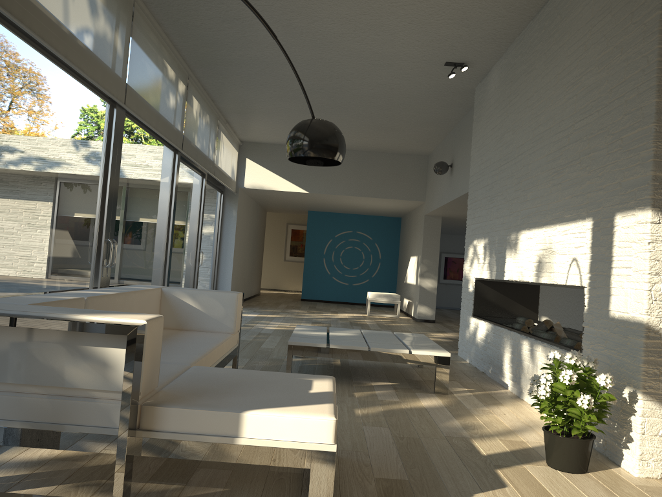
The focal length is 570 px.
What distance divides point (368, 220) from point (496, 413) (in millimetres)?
10279

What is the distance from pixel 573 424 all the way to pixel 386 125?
637cm

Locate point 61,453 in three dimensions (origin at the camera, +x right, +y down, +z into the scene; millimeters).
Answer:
(-1155, 912, 2458)

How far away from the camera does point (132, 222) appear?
538cm

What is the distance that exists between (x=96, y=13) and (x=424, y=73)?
135 inches

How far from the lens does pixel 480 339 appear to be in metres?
5.58

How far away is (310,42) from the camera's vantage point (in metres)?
5.60

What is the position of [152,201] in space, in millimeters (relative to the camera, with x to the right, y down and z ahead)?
(-1845, -408, 5917)

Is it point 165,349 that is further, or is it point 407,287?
point 407,287

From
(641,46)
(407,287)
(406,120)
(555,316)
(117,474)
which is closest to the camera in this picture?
(117,474)

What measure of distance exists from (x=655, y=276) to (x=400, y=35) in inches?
133

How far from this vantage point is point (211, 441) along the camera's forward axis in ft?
6.44

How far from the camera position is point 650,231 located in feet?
9.11

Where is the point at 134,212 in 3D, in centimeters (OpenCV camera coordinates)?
(-185, -27, 542)

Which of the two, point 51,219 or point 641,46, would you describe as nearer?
point 641,46

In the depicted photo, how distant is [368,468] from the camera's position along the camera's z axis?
2569mm

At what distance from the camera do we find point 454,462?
2739 mm

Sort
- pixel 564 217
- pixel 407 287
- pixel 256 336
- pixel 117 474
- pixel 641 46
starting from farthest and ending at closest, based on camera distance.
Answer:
1. pixel 407 287
2. pixel 256 336
3. pixel 564 217
4. pixel 641 46
5. pixel 117 474

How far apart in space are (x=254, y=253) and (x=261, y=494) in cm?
1128

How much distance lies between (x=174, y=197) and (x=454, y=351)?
3733 mm

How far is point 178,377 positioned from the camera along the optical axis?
2445 mm

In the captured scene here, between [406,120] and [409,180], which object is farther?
[409,180]

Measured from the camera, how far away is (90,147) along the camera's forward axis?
434 cm
